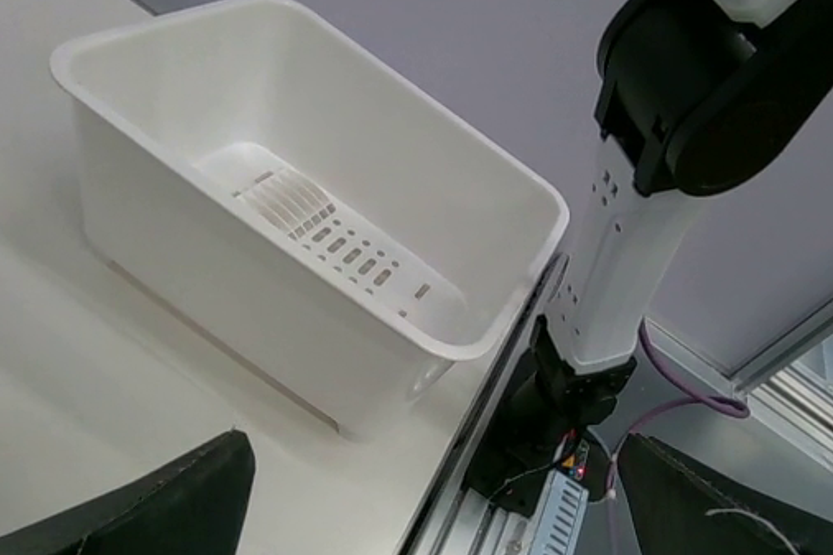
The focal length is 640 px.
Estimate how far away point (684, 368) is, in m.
0.825
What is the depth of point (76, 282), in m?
0.508
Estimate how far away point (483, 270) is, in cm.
65.1
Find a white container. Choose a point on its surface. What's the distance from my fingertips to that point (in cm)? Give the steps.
Where the fingertips would meet: pixel (438, 446), depth ≈ 14.9 cm
White container: pixel (348, 234), depth ≈ 65.4 cm
Ahead = object depth − fingertip depth = 65.4 − 14.9 = 50.5 cm
Right of the fingertips ≈ -9.9 cm
Down from the fingertips ≈ -15.0 cm
Total distance = √(ahead² + right² + down²) = √(50.5² + (-9.9)² + (-15.0)²) = 53.6 cm
